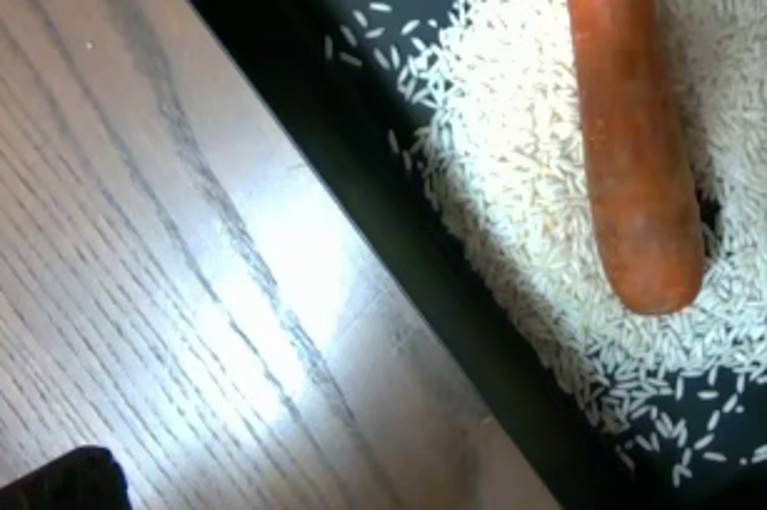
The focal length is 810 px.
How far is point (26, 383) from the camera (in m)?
0.269
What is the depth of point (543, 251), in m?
0.239
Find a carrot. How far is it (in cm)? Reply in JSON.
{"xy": [638, 171], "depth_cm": 20.6}
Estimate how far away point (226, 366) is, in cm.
26.1
